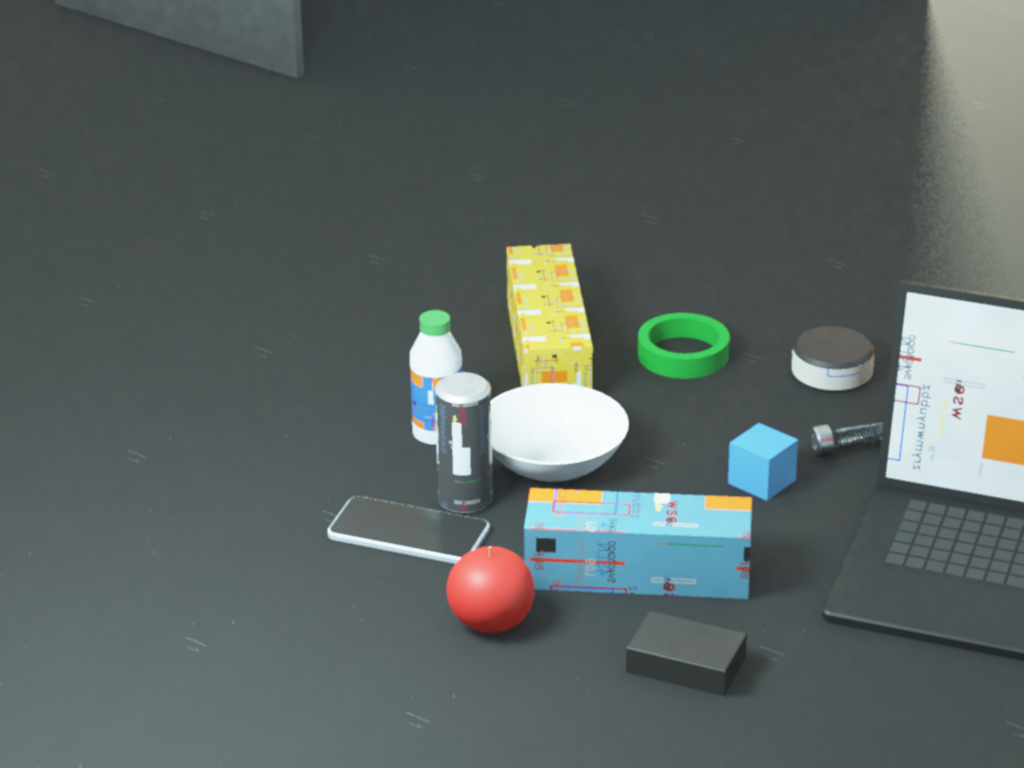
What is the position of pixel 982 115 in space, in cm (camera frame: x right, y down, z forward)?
(59.0, -33.7, 338.3)

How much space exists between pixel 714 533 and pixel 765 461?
0.569 ft

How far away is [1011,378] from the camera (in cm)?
257.1

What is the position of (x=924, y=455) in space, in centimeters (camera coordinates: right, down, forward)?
(40.1, 7.0, 262.4)

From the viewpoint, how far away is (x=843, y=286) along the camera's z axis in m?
3.012

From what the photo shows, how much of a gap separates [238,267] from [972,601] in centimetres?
99.6

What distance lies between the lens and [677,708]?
2369 mm

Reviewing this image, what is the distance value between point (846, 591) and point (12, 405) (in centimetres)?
90.6

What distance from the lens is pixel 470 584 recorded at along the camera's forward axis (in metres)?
2.427

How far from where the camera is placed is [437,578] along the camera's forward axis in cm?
254.1

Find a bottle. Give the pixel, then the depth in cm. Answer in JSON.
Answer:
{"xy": [430, 370], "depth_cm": 269.7}

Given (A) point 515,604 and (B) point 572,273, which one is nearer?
(A) point 515,604

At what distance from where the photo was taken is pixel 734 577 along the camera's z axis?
8.186 feet

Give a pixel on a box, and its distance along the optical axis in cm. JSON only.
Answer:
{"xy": [548, 316], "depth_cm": 281.9}

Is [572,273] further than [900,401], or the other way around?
[572,273]

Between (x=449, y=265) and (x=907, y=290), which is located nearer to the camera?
(x=907, y=290)

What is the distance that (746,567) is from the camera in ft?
8.163

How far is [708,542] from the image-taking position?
2.478m

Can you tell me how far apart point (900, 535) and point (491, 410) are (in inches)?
17.09
